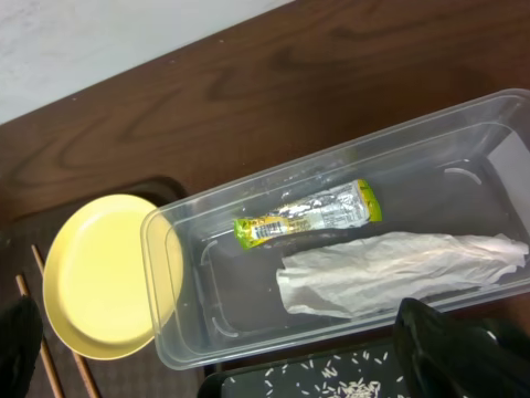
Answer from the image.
Query: Does the wrapper lie on the left-hand or right-hand side of the gripper?
A) left
B) right
Result: B)
Query: How far ahead, along the approach direction, is the yellow plate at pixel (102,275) from the gripper fingers?
A) 20.5 inches
B) 11.1 inches
C) 6.1 inches
D) 37.5 inches
Result: B)
Query: teleop check: sideways distance from claw to the yellow plate?
A) right: 5.4 inches
B) left: 5.4 inches
Result: B)
